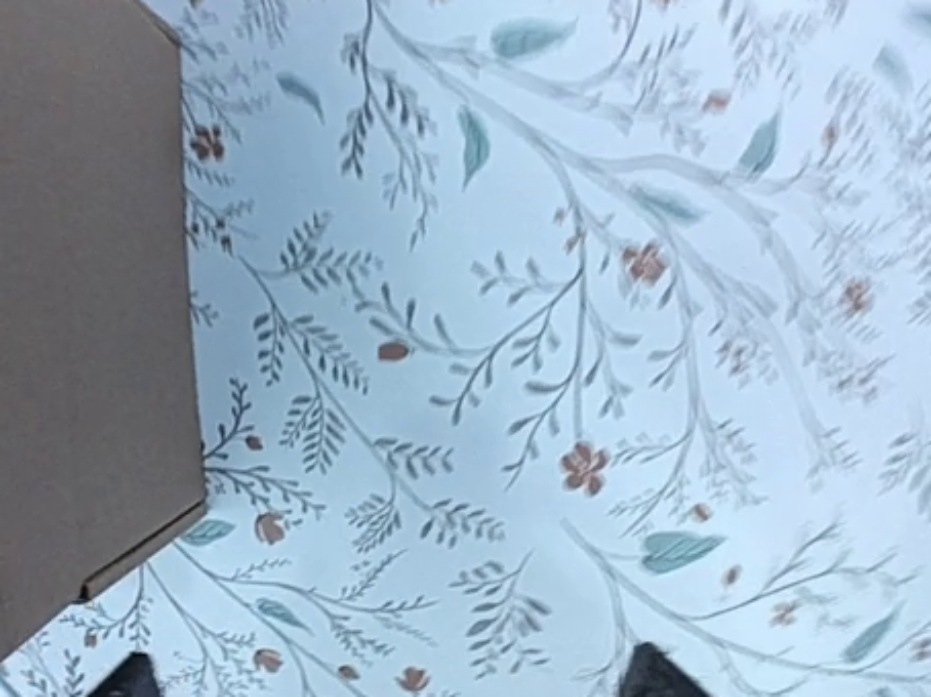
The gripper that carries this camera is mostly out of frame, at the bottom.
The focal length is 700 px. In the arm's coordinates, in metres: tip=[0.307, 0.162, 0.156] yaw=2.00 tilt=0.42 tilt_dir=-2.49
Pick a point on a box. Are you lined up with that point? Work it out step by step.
Box: at (48, 242)
Going straight down, the gripper lands at: (428, 468)
Gap right in the picture ≈ -0.083 m
Gap up in the picture ≈ 0.073 m
Picture right, in the arm's axes = (cos(yaw), sin(yaw)) = (cos(2.00), sin(2.00)) = (-0.416, 0.909)
Picture up, in the arm's axes = (-sin(yaw), cos(yaw)) = (-0.909, -0.416)
Move = gap right × picture right + gap up × picture up = -0.083 × (-0.416, 0.909) + 0.073 × (-0.909, -0.416) = (-0.032, -0.106) m
New position = tip + move = (0.307, 0.162) + (-0.032, -0.106) = (0.275, 0.056) m
Distance to move = √((-0.032)² + (-0.106)²) = 0.111 m
Lined up (within 0.02 m)? 0.111 ≥ 0.02, so no
